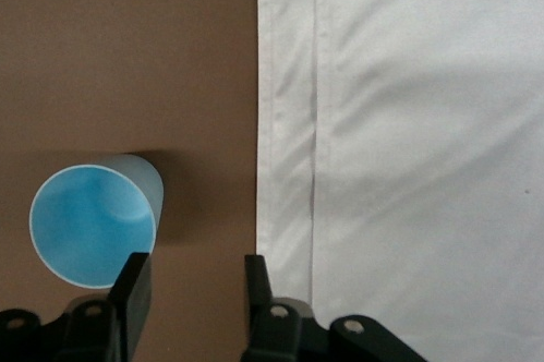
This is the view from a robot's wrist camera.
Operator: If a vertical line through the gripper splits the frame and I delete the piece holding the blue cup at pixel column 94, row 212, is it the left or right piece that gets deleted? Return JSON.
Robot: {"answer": "left"}
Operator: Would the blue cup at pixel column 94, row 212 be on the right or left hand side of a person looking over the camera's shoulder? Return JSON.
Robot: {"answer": "left"}
